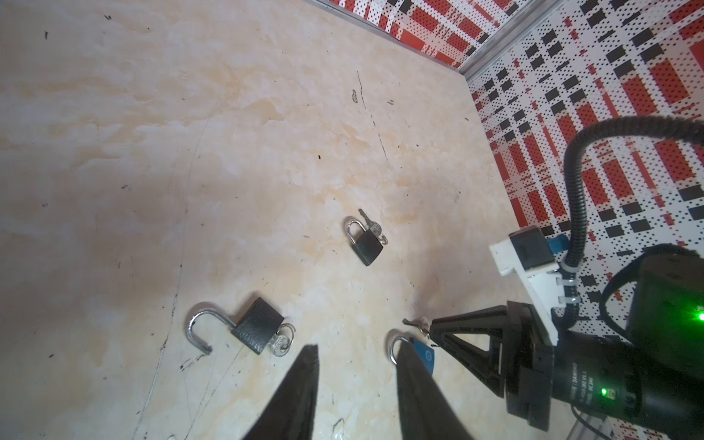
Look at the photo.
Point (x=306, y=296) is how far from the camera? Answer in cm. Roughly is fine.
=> 24cm
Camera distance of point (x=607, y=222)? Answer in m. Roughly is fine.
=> 0.48m
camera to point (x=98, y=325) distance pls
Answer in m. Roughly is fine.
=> 0.16m
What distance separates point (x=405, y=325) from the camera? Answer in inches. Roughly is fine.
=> 12in
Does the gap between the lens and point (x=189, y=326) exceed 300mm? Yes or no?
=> no
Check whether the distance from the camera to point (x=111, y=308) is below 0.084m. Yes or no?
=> no
